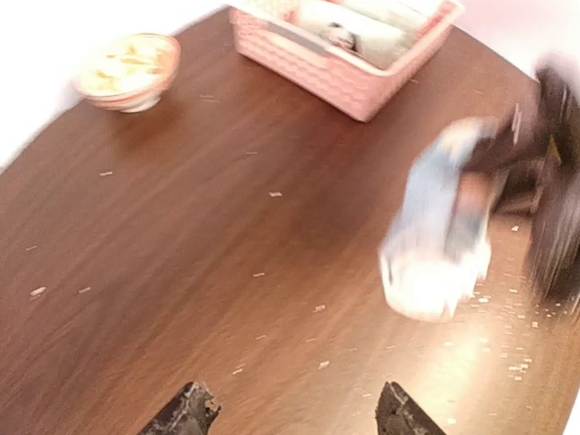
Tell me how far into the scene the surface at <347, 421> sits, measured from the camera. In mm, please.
231 mm
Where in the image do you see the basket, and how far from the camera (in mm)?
<344, 65>, 305 mm
